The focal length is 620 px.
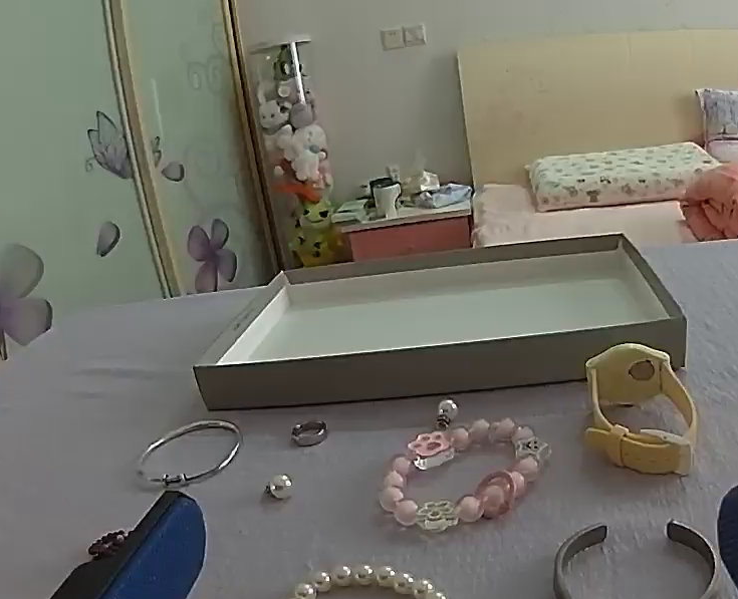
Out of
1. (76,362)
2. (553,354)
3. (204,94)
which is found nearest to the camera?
(553,354)

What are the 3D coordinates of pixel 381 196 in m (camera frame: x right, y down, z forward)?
(0.040, -0.382, 2.273)

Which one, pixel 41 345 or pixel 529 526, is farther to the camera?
pixel 41 345

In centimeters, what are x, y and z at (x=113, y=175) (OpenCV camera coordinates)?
(-72.6, -34.7, 162.0)

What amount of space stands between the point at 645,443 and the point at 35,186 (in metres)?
1.434

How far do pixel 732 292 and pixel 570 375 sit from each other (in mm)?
194

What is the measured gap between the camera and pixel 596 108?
2.167 m

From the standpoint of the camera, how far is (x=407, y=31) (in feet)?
7.455

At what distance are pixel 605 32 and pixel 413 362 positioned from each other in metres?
2.216

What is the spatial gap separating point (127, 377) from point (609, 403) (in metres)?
0.396

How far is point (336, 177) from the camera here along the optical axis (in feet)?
8.239

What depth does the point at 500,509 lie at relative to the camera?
0.263 metres

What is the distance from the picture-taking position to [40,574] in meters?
0.276

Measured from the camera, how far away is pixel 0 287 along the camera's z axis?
117.0 centimetres

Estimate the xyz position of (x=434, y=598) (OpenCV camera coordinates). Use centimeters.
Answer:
(2.2, 11.5, 21.8)

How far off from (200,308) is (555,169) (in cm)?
166.7

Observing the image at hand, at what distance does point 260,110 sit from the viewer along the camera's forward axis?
7.491 ft

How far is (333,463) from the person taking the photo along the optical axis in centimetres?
33.5

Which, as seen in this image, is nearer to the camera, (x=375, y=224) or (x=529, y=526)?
(x=529, y=526)

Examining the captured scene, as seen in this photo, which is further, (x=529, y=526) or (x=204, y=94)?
(x=204, y=94)

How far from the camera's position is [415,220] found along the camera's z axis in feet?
7.086

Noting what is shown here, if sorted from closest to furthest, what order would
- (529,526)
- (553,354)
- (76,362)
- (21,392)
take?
(529,526)
(553,354)
(21,392)
(76,362)

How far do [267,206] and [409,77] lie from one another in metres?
0.796
